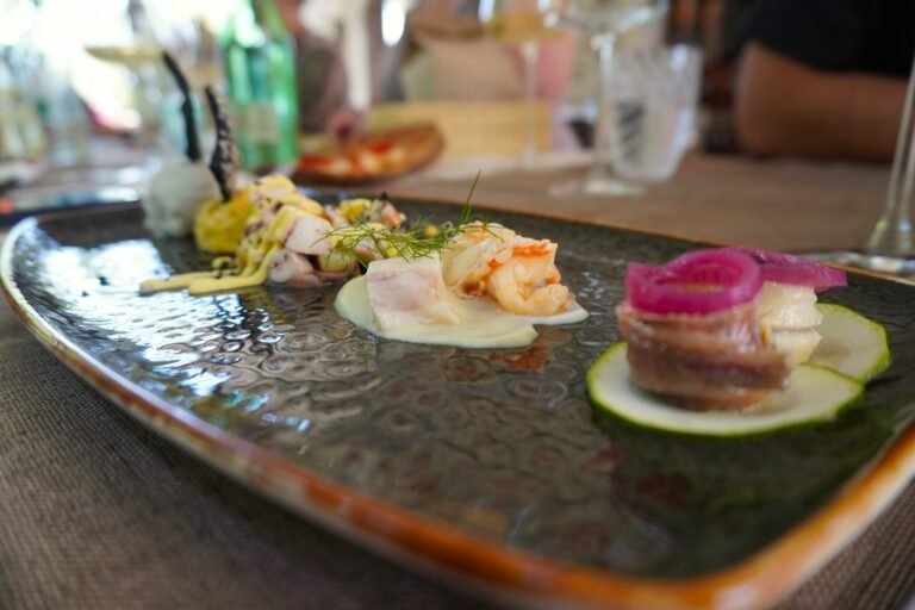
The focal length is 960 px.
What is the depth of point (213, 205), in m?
0.339
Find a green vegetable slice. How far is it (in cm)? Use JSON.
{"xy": [764, 417], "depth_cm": 19.0}
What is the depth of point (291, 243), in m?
0.284
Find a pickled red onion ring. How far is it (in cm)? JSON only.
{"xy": [693, 282], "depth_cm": 20.4}
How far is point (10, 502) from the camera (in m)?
0.190
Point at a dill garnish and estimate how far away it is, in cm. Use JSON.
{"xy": [404, 237], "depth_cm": 27.0}
